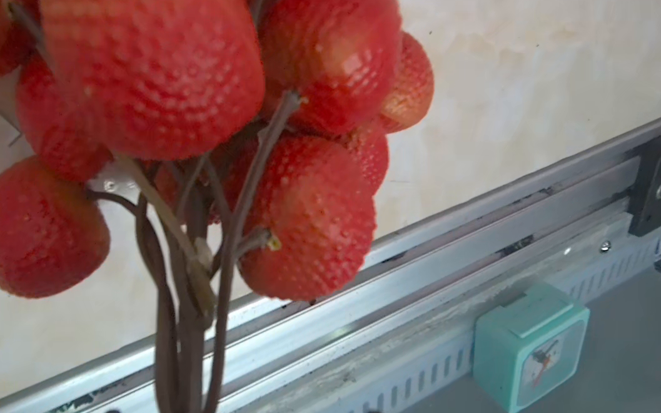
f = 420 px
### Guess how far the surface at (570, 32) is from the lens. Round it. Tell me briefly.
About 25 cm from the camera.

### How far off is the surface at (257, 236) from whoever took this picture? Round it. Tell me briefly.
Roughly 9 cm from the viewpoint.

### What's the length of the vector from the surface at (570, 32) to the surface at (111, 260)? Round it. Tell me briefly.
approx 25 cm

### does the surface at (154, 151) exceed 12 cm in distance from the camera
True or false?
False.

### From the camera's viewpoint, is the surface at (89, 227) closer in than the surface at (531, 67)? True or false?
True.

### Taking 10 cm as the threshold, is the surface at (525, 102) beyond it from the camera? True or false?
True.

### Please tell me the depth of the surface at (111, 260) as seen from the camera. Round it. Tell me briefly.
About 15 cm from the camera.

